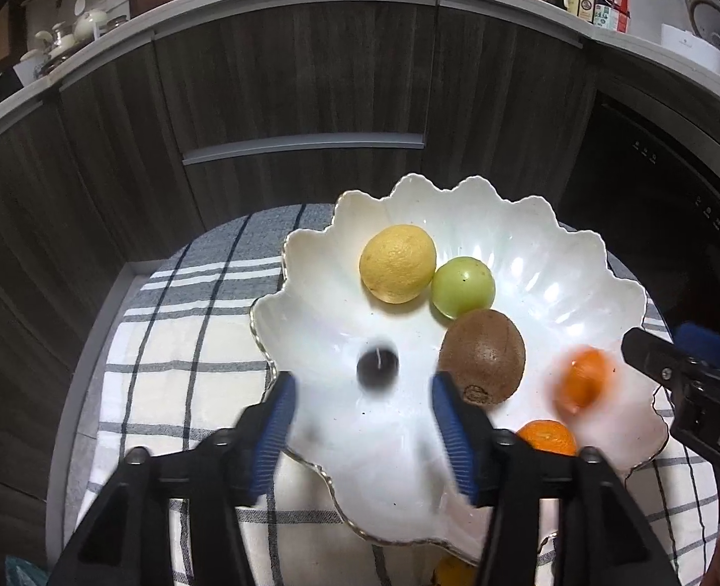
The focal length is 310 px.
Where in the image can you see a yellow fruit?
[455, 582]

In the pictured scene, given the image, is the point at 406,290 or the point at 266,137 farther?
the point at 266,137

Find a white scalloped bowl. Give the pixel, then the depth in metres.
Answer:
(542,238), 0.241 metres

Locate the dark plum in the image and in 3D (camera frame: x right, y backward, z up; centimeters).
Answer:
(377, 369), at (1.2, -20.4, -5.2)

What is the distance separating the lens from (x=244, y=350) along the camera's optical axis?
22.3 cm

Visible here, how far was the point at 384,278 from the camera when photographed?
0.689 ft

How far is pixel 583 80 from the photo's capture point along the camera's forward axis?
0.455 meters

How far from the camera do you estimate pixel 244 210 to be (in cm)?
76.0

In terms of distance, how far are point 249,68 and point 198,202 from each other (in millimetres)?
384

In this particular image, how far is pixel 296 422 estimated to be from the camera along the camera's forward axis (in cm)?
13.9

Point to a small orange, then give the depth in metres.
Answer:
(546, 436), 0.135 metres

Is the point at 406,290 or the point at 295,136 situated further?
the point at 295,136

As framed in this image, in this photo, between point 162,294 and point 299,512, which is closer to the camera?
point 299,512

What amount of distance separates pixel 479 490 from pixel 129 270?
1199mm

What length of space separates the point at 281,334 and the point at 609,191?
2.366 ft

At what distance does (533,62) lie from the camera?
45.4cm

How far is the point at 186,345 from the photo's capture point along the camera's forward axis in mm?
223

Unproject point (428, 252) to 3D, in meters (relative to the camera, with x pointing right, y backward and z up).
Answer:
(0.048, -0.214, 0.028)

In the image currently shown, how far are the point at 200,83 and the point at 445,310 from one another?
26.63 inches

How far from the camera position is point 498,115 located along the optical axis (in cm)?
57.0

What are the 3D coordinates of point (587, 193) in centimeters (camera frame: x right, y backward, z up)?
(55.1, -57.4, 24.7)
